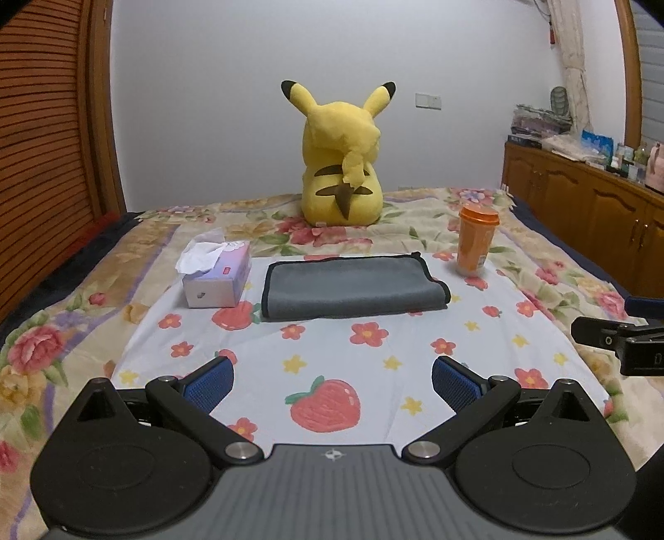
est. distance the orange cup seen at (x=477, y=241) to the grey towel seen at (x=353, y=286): 0.26 meters
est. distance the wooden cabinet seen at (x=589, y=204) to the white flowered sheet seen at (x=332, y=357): 1.52 meters
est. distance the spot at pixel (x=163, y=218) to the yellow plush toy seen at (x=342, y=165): 0.61 meters
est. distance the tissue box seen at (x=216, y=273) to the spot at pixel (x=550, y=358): 0.54 meters
